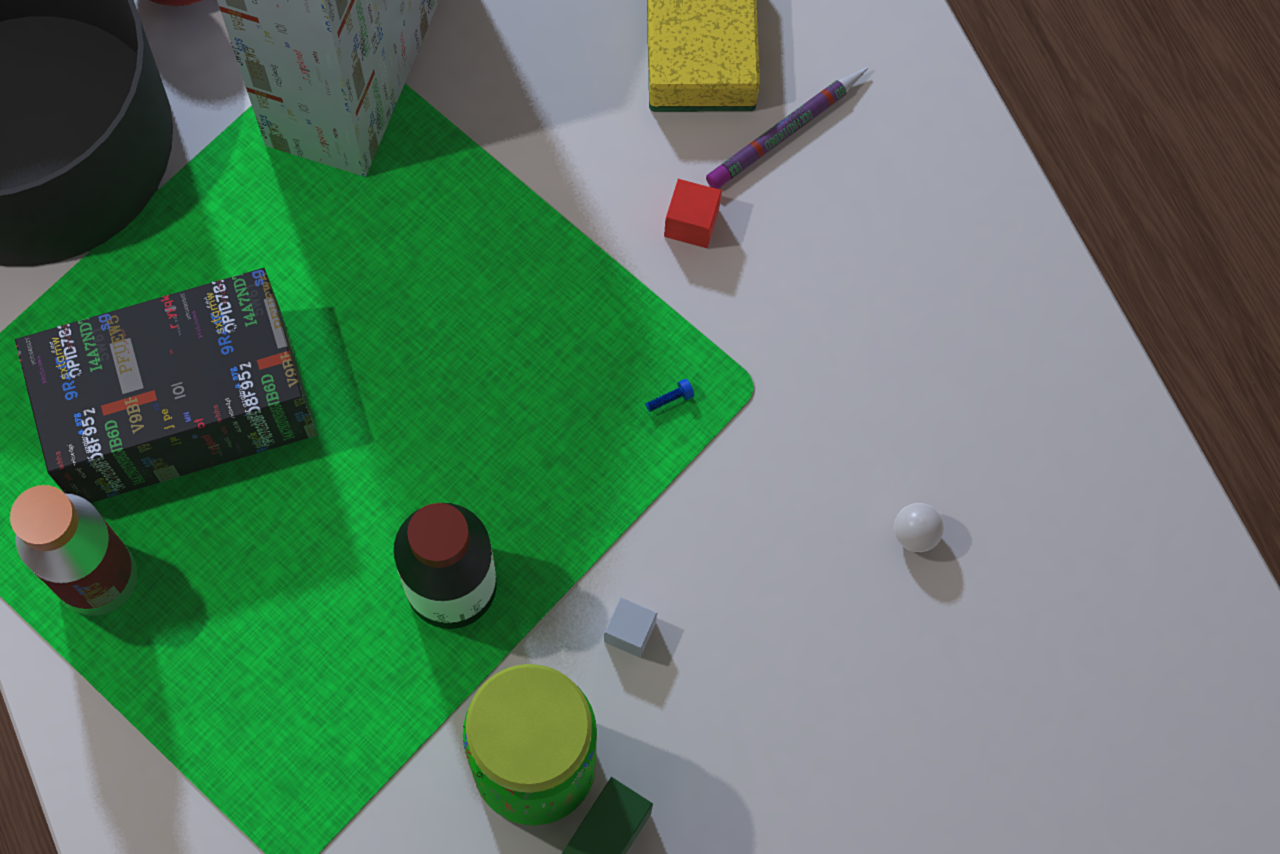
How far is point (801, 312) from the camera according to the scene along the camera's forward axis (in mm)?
1147

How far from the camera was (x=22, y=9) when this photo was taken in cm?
118.4

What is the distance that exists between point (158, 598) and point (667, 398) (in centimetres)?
30.0

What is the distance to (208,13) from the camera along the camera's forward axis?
3.944 ft

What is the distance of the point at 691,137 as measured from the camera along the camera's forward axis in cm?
118.3

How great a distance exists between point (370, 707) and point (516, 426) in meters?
0.176

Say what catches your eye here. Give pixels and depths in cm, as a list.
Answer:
- pen (781, 130): 117.4 cm
- bolt (672, 395): 111.8 cm

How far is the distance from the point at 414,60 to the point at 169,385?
268mm

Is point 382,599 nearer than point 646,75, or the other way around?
point 382,599

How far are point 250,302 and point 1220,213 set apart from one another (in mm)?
1446

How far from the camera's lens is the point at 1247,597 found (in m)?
1.098

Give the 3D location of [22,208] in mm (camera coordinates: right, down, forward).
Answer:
(-332, -118, 1072)

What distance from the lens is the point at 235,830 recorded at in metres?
1.043

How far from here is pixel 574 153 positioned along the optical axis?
3.863ft

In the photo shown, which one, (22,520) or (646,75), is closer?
(22,520)

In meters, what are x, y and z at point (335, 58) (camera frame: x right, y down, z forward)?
(-0.158, -0.192, 1.037)

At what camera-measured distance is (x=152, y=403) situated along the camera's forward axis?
1.051 m
